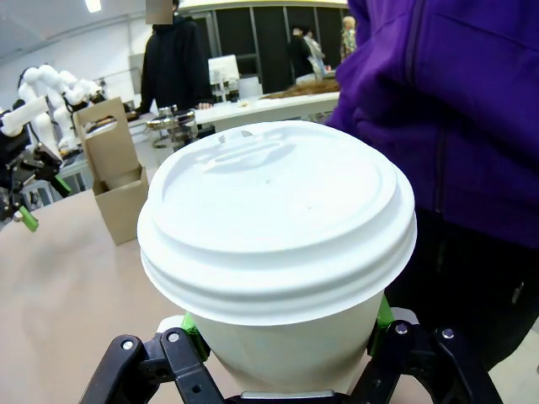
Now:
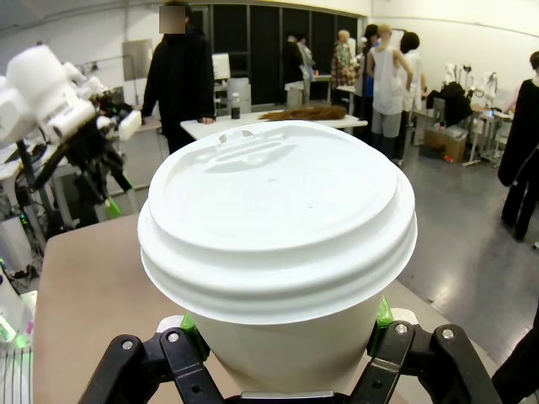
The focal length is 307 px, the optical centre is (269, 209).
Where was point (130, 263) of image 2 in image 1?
[68, 233]
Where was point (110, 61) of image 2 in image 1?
[118, 76]
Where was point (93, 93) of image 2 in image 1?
[85, 94]
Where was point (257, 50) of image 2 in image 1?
[265, 51]
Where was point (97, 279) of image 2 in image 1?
[29, 253]
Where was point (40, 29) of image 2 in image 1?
[44, 50]
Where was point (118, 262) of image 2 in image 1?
[57, 234]
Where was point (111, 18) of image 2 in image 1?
[114, 34]
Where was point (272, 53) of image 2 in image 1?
[281, 52]
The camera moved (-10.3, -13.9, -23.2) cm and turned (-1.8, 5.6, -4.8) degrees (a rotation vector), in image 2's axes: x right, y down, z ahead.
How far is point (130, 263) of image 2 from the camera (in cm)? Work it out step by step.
In image 1: (68, 233)
Lens distortion: too large to triangulate
Depth ≈ 71.6 cm
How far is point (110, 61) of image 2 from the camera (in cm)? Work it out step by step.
In image 1: (118, 76)
Lens distortion: too large to triangulate
Depth ≈ 505.4 cm
